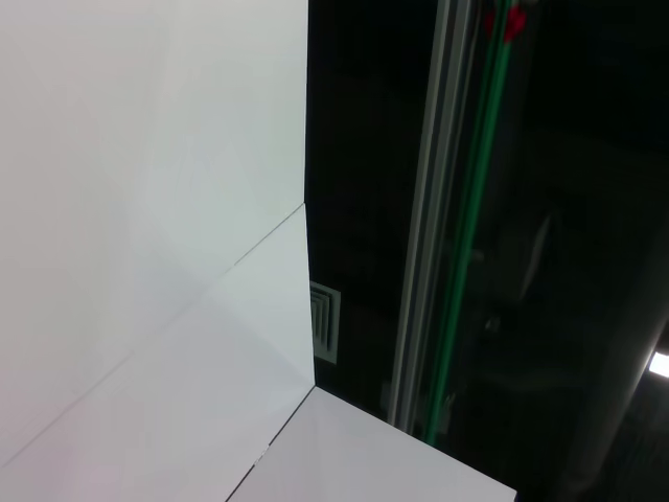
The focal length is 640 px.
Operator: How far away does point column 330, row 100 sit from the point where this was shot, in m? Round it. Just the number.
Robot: 2.67
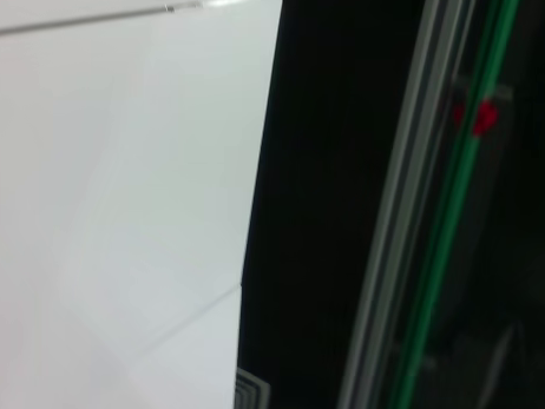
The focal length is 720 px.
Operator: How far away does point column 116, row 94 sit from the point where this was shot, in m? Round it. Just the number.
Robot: 0.64
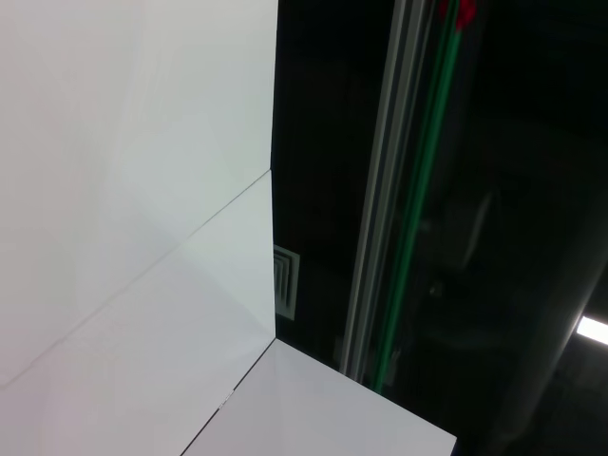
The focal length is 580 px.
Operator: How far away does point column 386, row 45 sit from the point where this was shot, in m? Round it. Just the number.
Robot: 2.37
